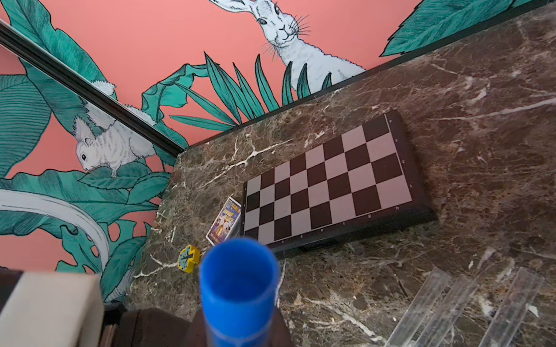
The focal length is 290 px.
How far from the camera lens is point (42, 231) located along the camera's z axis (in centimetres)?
61.1

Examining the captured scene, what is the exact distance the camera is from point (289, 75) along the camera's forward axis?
1.965ft

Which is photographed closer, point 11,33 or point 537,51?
point 537,51

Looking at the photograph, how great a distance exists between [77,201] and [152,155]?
24.9cm

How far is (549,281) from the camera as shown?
28.7cm

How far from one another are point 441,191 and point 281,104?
1.273 feet

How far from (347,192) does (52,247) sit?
668 millimetres

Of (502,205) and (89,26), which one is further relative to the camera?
(89,26)

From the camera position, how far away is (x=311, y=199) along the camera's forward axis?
0.439 meters

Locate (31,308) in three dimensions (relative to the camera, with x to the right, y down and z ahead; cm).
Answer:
(-6.8, 3.5, 7.4)

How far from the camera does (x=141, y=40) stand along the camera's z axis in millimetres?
577

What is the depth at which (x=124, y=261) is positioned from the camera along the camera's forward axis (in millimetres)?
754

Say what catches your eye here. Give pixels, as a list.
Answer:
- blue stopper [238,287]

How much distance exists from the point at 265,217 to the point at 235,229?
8.7 centimetres

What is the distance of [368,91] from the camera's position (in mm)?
502

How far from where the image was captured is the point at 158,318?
14.6 centimetres

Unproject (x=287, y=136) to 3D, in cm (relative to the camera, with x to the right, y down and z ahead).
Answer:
(1.4, -7.0, 58.2)

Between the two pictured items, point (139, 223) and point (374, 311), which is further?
point (139, 223)
